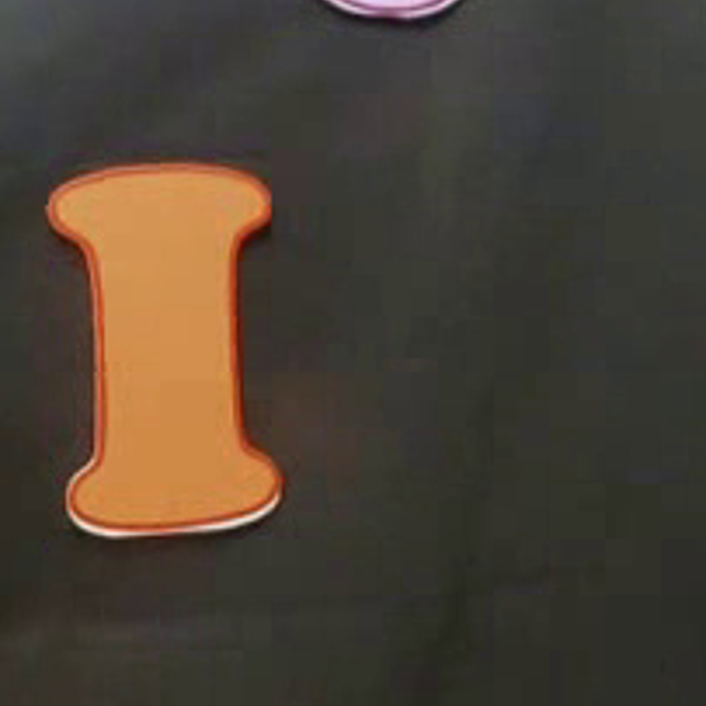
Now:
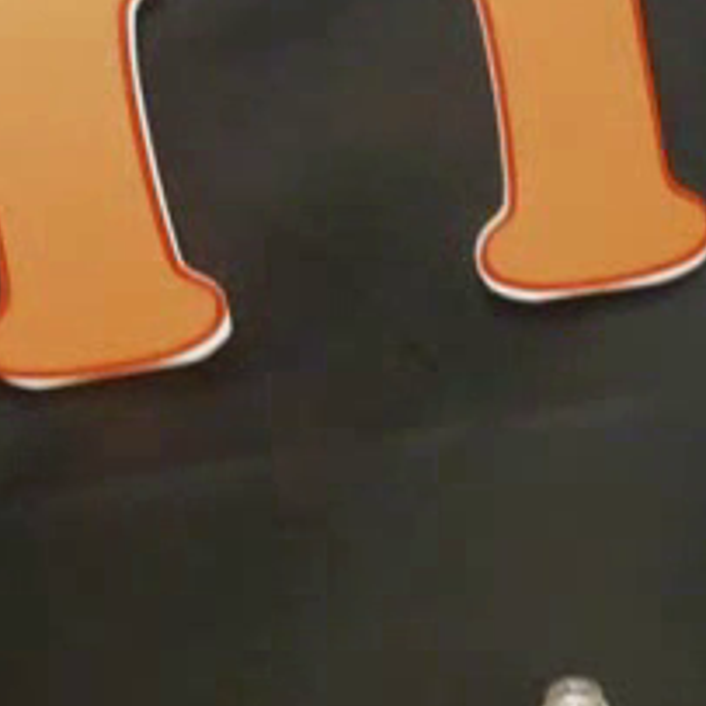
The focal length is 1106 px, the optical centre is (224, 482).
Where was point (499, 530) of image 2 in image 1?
out of view
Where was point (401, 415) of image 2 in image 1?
out of view
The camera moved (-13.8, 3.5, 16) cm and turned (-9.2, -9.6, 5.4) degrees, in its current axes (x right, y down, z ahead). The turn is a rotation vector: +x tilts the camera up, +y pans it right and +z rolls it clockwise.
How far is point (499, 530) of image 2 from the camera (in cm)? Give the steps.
Match in image 1: out of view, so can't triangulate
Depth by eye ≈ 68.5 cm
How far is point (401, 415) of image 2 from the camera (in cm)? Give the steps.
Match in image 1: out of view, so can't triangulate
Depth by eye ≈ 66.9 cm
